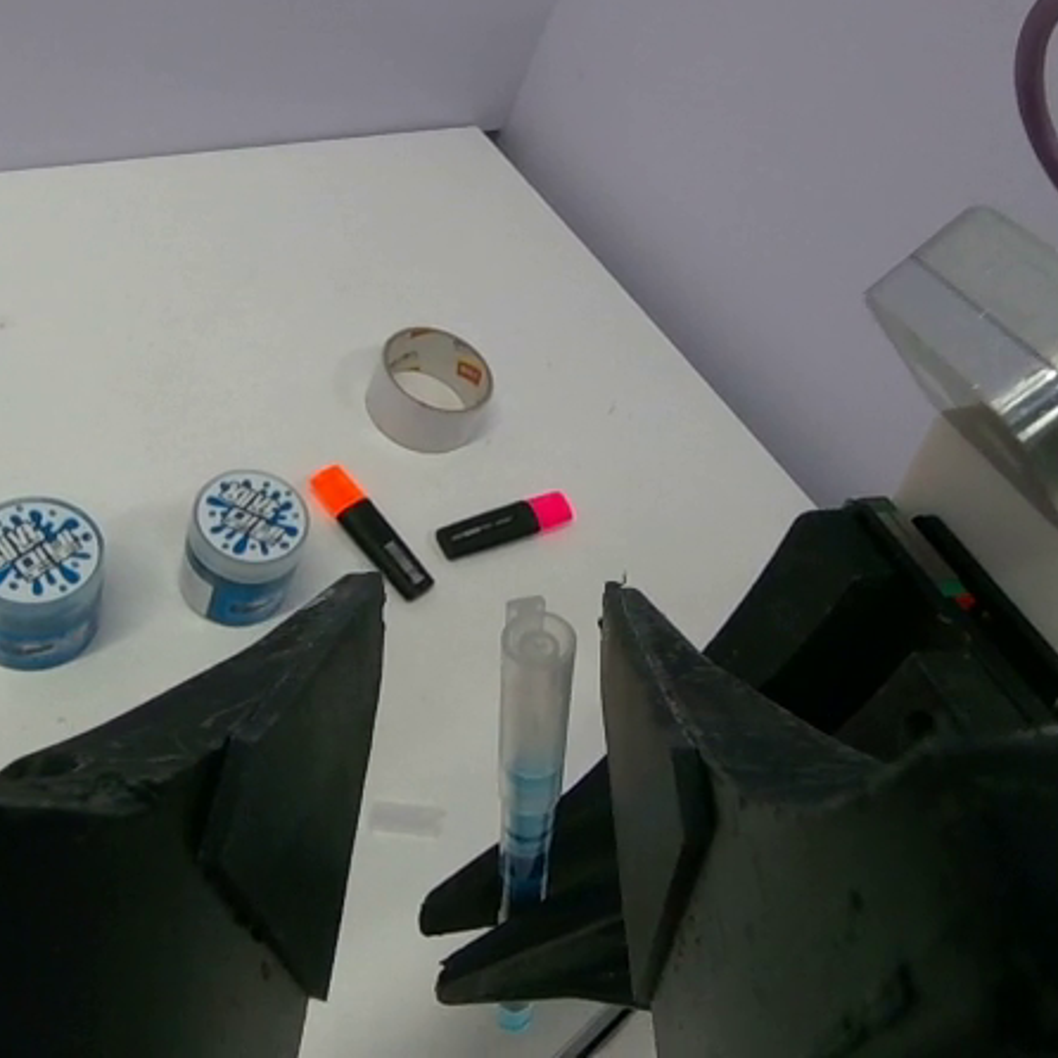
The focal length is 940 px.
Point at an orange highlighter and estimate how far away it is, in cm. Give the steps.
Location: (338, 489)
Edges: (320, 473), (425, 592)
Apparent size = √((425 - 320)² + (592 - 473)²) = 159 px
Real size ≈ 10.7 cm
Distance = focal length · real size / apparent size = 940 · 10.7 / 159 = 63.3 cm
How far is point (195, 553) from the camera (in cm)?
50.6
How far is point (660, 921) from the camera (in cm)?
7.2
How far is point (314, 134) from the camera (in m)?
0.84
